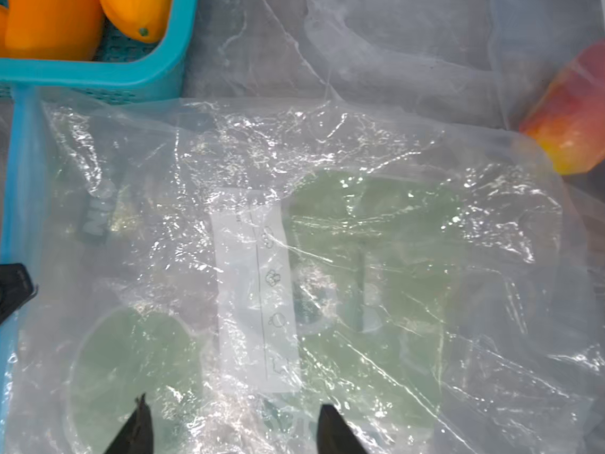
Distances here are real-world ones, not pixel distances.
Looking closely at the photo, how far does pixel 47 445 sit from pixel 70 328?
7.8cm

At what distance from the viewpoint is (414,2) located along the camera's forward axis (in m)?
0.31

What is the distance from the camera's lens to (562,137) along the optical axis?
0.25 metres

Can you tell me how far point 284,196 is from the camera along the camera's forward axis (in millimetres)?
252

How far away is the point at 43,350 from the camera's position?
0.24 meters

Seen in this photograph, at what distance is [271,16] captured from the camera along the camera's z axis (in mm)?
298

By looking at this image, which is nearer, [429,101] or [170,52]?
[170,52]

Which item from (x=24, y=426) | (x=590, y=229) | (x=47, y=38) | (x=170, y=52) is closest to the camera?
(x=170, y=52)

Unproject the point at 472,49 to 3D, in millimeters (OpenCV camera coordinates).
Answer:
(127, -129, 305)

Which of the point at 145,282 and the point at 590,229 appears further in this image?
the point at 590,229

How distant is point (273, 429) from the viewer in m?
0.24

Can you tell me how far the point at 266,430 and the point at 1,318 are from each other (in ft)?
0.58

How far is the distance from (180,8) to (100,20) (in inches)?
4.79

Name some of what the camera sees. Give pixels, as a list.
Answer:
- clear zip-top bag (399, 173)

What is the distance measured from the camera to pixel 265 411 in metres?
0.25

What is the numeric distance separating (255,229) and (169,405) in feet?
0.43

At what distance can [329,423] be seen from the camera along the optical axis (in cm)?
9.0

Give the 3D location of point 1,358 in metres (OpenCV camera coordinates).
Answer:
(-0.159, 0.065, 0.164)
